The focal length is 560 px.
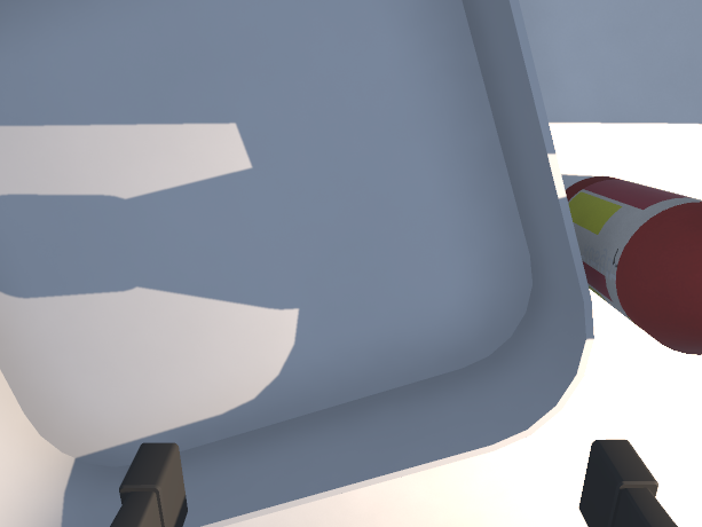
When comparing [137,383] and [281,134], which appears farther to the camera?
[137,383]

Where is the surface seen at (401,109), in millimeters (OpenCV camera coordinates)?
(24, -75, 270)

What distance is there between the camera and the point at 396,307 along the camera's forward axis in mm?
296

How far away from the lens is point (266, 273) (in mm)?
293

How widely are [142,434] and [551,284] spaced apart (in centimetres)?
23.7

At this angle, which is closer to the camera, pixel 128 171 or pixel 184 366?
pixel 128 171

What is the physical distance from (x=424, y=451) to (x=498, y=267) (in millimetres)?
102

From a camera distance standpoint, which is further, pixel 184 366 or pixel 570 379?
pixel 184 366

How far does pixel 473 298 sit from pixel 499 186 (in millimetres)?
60

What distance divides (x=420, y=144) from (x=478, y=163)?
0.098ft

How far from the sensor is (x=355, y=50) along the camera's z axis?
10.36 inches

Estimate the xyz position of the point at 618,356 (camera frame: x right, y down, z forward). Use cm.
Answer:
(14.6, 5.1, 30.4)

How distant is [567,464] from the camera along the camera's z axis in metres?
0.322

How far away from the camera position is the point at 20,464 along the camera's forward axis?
29.8cm

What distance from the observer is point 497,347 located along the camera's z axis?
301 mm

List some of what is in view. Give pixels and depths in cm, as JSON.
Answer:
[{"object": "bottle", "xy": [652, 258], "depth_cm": 18.6}, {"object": "bin", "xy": [265, 243], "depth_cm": 28.8}]

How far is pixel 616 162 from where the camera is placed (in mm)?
277

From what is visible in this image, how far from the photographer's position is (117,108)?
0.894 ft
